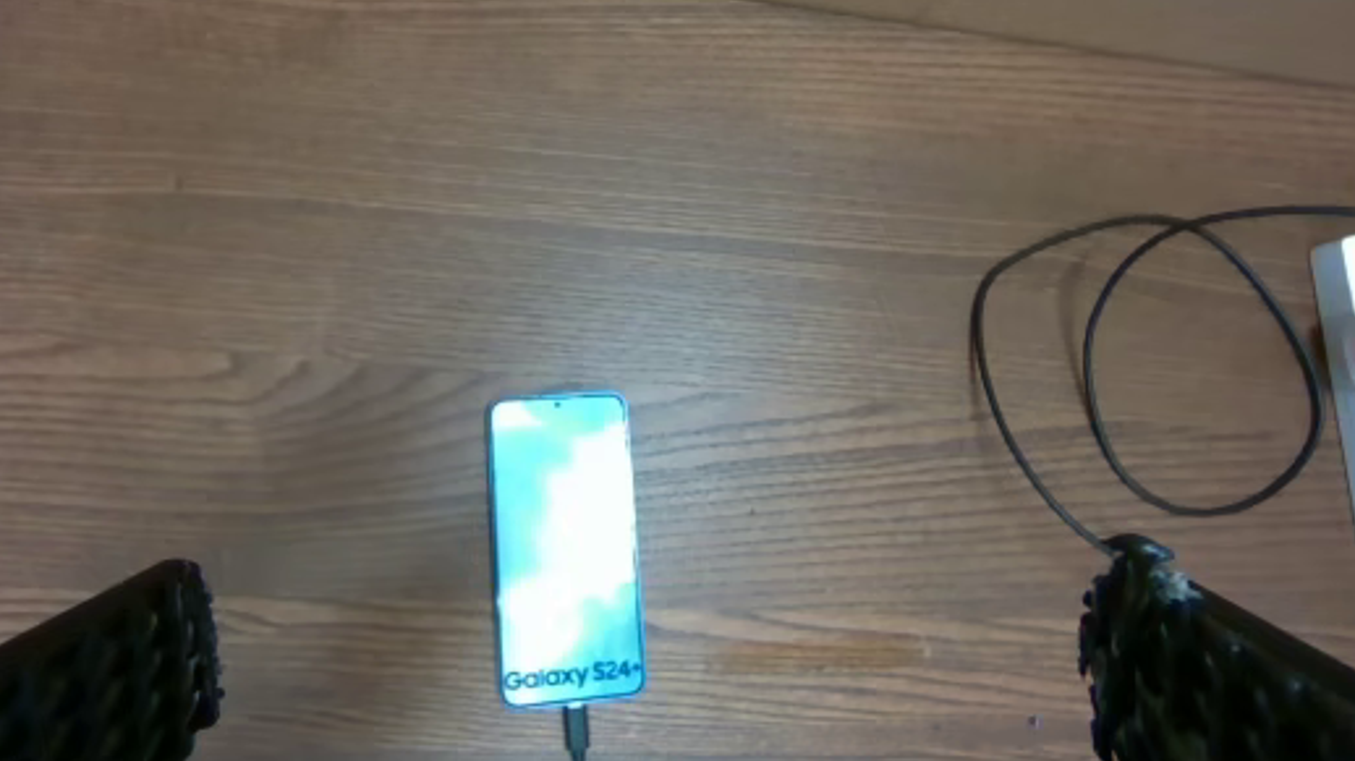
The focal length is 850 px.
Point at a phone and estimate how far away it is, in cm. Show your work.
Position in the image: (558, 435)
Endpoints: (552, 395), (576, 703)
Apparent span = √((576 − 552)² + (703 − 395)²) = 309 px
Real span ≈ 16.0 cm
Distance from the camera = focal length × real span / apparent span = 850 × 16.0 / 309 = 44.0 cm
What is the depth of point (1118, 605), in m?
0.086
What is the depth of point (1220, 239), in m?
0.576
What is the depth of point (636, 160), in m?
0.517
